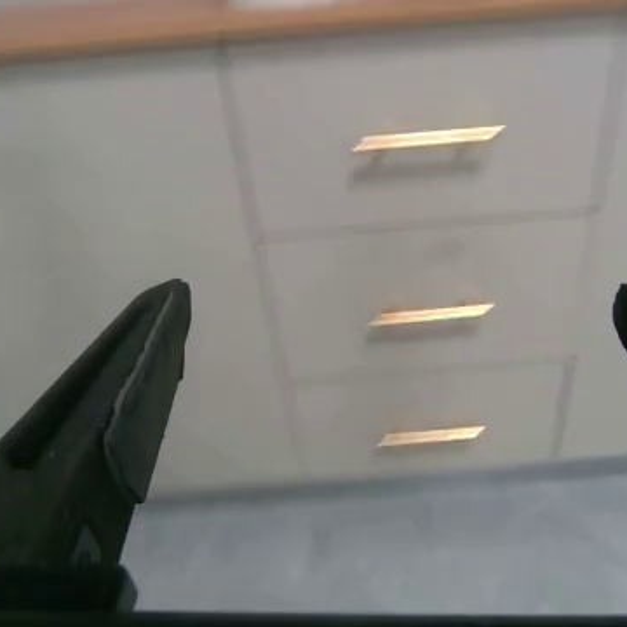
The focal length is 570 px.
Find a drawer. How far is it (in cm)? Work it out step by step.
Position in the image: (330, 93)
Opposite edges: (245, 137), (601, 112)
Apparent span = sqrt((601 - 245)**2 + (137 - 112)**2) = 357 px
Actual span ~ 37.5 cm
Distance = focal length * actual span / apparent span = 570 * 37.5 / 357 = 59.9 cm
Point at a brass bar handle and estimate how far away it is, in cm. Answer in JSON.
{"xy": [462, 434], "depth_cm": 88.6}
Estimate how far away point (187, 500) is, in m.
0.966
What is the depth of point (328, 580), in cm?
83.9
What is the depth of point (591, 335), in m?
0.778
